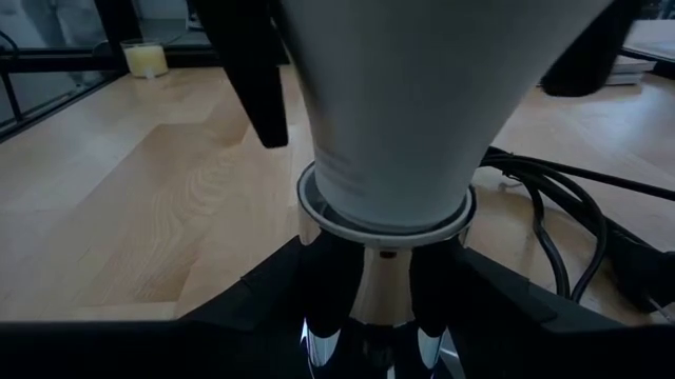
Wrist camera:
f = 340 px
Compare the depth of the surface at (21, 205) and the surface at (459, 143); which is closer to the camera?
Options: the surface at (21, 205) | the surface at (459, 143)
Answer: the surface at (459, 143)
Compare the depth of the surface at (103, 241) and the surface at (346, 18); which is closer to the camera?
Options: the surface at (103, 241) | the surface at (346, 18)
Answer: the surface at (346, 18)
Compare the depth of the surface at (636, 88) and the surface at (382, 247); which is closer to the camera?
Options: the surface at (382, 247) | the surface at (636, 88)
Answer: the surface at (382, 247)
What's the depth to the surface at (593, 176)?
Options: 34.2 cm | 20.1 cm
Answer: 20.1 cm
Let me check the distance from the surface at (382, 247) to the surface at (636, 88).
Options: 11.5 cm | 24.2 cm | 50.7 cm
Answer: 50.7 cm
